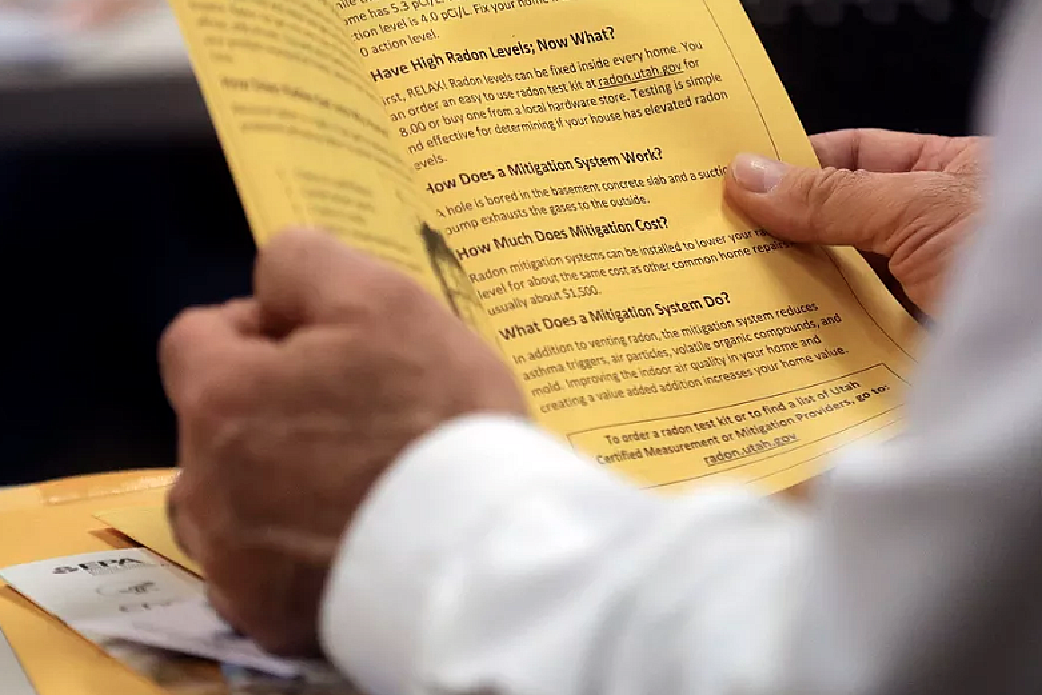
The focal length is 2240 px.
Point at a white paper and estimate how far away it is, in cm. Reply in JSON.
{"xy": [146, 607], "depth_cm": 67.2}
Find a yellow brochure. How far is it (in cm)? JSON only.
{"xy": [525, 140], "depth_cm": 74.2}
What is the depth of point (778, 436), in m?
0.708
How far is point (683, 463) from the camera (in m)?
0.685
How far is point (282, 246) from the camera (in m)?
0.625
